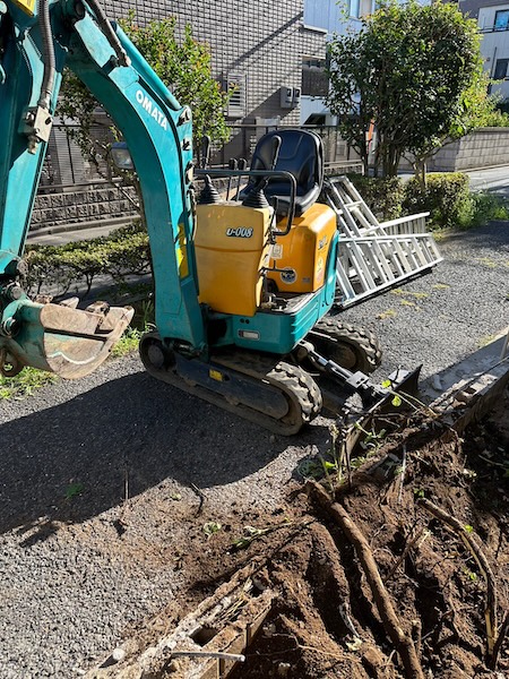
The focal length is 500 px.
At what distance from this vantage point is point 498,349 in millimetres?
5785

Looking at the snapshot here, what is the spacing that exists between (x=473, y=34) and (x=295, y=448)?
956 cm

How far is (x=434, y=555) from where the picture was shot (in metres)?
2.63

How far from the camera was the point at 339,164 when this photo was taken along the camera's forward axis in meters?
16.1

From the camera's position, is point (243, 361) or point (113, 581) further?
point (243, 361)

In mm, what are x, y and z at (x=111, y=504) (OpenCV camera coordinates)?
(-974, 1120, 3404)

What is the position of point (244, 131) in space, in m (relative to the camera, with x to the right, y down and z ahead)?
(-0.25, -5.30, 12.78)

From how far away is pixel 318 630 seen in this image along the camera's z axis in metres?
2.25

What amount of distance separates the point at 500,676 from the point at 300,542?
3.35ft

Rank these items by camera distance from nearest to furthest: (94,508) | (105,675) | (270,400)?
(105,675) → (94,508) → (270,400)

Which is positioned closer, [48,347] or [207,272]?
[48,347]

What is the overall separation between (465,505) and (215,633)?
1.70 meters

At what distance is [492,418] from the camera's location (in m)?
3.91

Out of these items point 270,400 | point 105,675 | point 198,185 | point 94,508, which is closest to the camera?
point 105,675

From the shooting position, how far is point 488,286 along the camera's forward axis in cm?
793

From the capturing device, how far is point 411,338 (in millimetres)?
6008

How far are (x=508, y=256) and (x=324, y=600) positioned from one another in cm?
910

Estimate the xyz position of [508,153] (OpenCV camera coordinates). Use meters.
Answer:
(13.64, -9.99, 26.86)

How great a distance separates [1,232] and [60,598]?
6.40 ft

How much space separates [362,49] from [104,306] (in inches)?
364

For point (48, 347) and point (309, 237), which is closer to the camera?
point (48, 347)

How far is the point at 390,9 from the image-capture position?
9578 millimetres

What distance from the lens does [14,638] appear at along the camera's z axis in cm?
251
